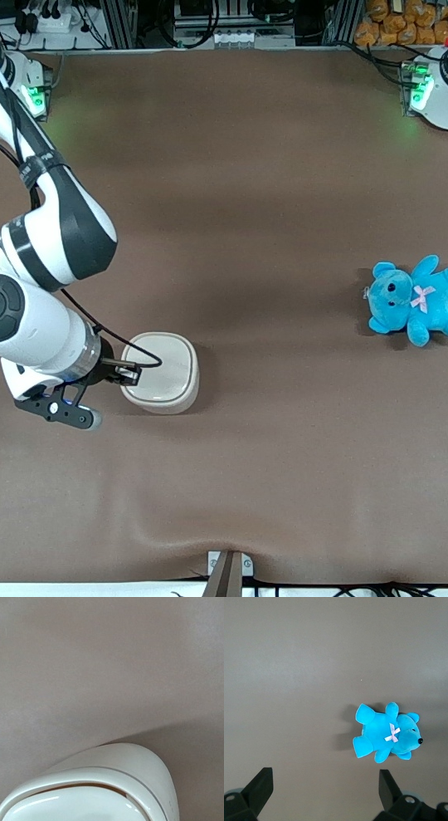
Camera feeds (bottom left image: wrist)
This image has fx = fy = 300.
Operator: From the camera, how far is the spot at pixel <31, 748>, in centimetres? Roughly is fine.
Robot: 35cm
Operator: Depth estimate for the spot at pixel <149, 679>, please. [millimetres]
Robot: 313mm
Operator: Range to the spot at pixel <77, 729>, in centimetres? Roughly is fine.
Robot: 34cm
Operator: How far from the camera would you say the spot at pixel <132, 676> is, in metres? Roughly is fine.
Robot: 0.32m
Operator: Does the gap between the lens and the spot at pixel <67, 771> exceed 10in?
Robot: No
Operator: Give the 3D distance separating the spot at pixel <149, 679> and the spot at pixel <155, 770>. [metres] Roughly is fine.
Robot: 0.10m
